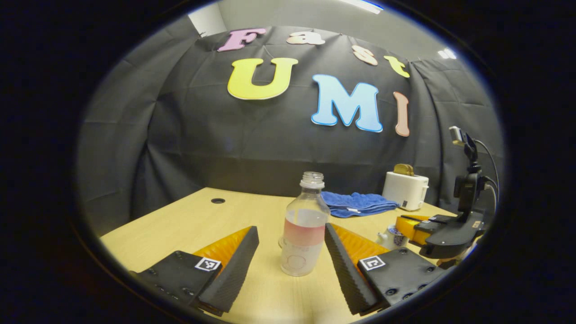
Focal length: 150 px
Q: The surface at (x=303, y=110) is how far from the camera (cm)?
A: The depth is 60.4 centimeters.
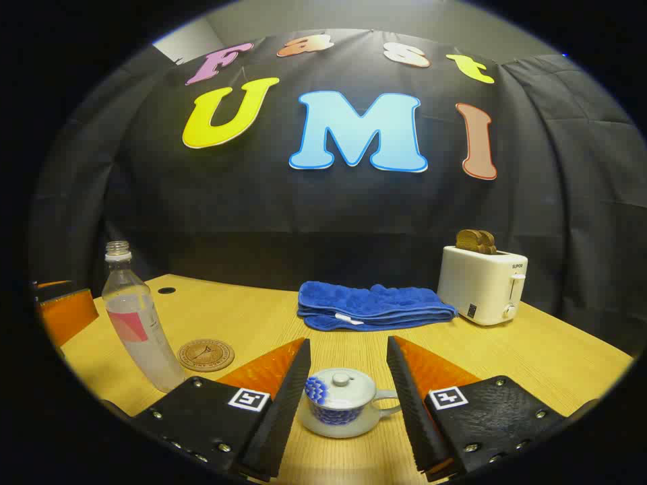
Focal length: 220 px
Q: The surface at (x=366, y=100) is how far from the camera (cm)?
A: The depth is 52.0 centimeters.
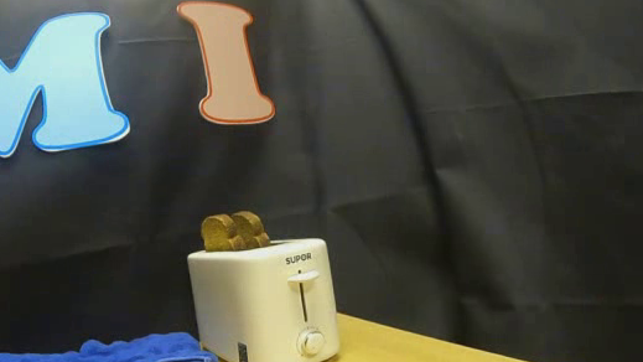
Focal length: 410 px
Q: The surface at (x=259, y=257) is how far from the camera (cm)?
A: The depth is 40.5 centimeters.
